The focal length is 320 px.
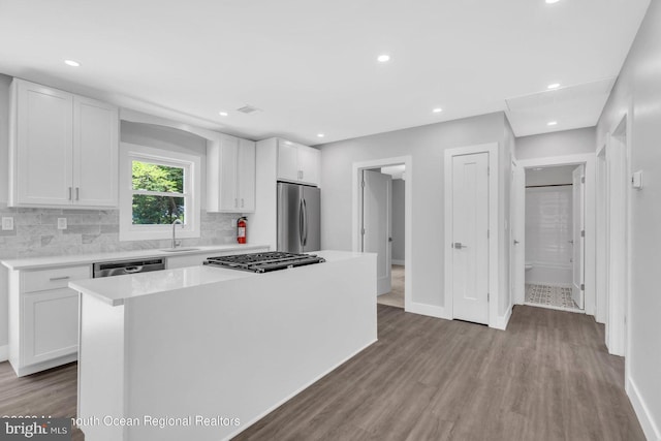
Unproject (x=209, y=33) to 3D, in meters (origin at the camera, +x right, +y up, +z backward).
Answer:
(-0.82, 1.26, -2.17)

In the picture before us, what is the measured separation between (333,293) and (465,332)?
1848 millimetres

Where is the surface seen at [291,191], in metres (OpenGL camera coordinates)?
(-0.57, 0.42, -4.68)

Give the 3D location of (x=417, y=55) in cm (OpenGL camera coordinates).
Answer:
(66, 125, -243)

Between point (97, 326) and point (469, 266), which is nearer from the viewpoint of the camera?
point (97, 326)

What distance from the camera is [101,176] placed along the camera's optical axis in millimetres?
3152

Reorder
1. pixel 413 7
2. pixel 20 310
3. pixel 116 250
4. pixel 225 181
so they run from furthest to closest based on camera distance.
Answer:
pixel 225 181
pixel 116 250
pixel 20 310
pixel 413 7

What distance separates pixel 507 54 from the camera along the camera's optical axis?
2.40 metres

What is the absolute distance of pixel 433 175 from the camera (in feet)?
13.5

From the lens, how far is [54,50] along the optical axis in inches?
92.8

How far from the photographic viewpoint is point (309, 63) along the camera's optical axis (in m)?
2.58

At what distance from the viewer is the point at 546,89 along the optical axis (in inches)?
119

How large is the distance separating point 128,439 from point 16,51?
9.23 feet

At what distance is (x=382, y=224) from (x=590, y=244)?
2.82 metres

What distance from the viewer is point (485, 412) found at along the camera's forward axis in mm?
2086

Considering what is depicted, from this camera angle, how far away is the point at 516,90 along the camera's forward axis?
10.00ft

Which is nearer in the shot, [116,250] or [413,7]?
[413,7]

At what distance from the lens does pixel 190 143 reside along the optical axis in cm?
431

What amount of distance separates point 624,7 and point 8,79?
4.66 meters

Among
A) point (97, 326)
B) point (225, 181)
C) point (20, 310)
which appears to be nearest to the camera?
point (97, 326)

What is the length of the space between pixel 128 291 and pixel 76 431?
118 centimetres

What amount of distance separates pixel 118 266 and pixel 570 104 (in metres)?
4.86

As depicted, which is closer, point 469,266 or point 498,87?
point 498,87
